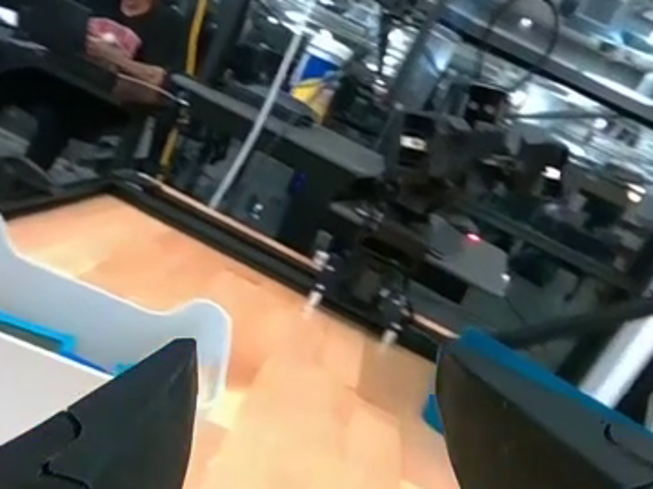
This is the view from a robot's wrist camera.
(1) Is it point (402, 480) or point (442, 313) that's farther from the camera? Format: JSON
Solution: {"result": "point (442, 313)"}
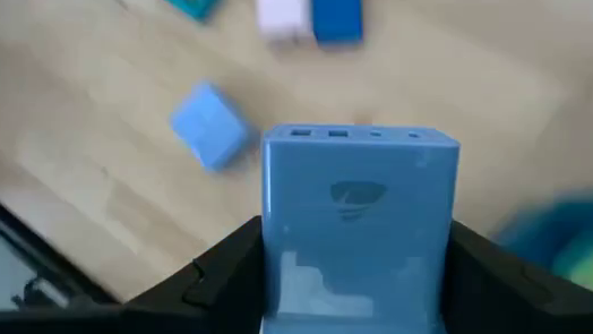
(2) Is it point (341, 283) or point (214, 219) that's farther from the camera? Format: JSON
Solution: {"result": "point (214, 219)"}
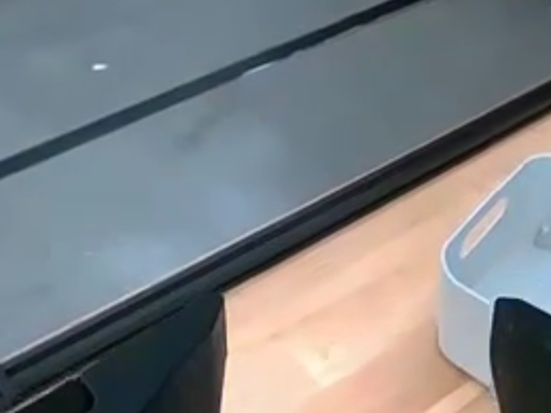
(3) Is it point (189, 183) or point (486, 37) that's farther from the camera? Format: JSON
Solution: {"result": "point (486, 37)"}
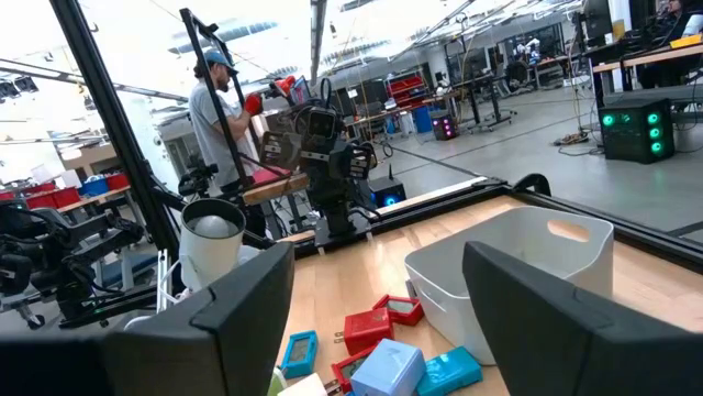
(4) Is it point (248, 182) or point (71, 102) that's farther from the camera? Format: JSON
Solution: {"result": "point (71, 102)"}
